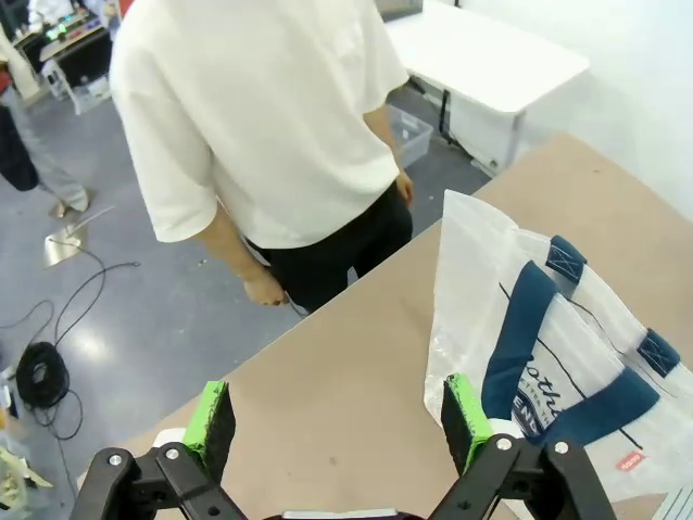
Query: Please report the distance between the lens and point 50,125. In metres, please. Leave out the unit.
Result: 3.00
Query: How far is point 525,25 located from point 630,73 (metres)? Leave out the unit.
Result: 0.48
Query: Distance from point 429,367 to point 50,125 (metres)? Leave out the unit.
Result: 4.24
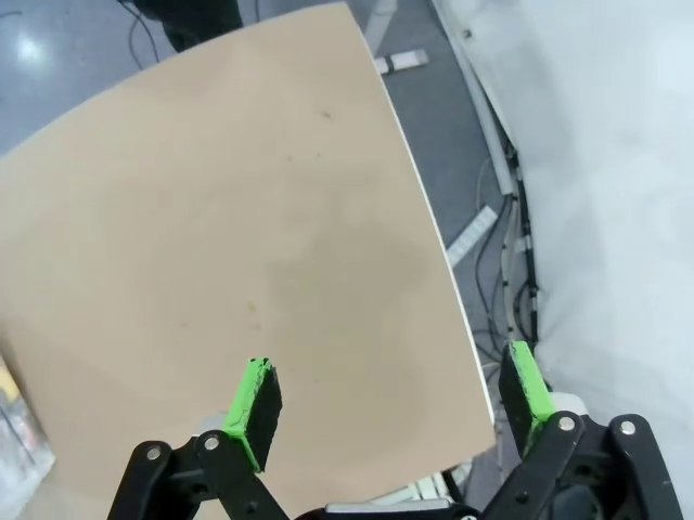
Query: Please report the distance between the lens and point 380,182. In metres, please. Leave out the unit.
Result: 0.42
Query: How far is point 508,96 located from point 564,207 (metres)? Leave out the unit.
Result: 0.40
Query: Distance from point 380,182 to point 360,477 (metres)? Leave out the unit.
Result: 0.36
